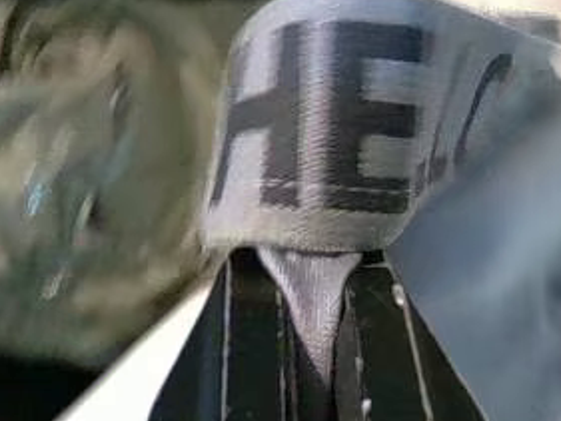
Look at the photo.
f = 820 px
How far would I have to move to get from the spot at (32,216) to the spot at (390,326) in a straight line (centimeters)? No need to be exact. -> 82 cm
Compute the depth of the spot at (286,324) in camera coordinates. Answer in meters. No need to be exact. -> 0.08 m
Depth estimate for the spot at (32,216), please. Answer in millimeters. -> 850 mm
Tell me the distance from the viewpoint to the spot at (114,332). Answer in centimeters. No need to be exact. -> 98 cm
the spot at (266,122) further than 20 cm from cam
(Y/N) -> N
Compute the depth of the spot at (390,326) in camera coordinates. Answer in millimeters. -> 83 mm
